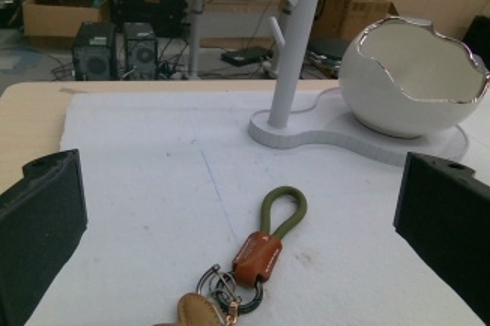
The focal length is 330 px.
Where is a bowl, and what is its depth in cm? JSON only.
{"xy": [414, 78], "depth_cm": 38.3}
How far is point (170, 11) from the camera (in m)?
2.50
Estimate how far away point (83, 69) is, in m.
1.44
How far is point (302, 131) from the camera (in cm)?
33.6
